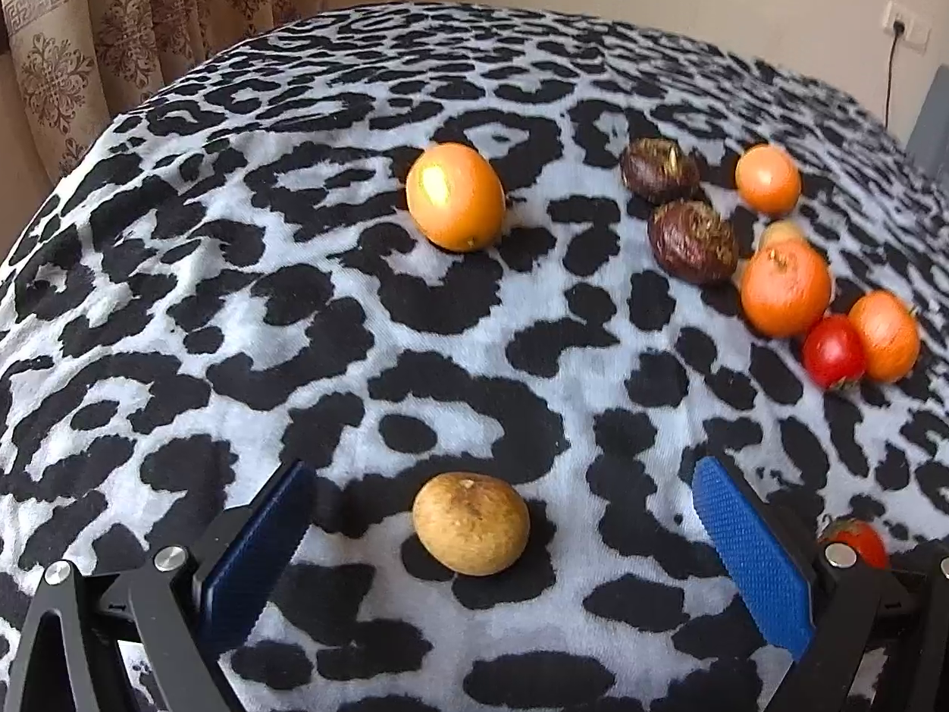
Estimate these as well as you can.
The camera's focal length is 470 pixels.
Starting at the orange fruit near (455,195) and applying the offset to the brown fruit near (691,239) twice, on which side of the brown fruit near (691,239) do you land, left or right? right
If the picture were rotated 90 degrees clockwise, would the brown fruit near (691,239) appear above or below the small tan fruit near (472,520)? below
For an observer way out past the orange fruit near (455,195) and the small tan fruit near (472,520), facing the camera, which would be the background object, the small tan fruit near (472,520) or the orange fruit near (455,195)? the small tan fruit
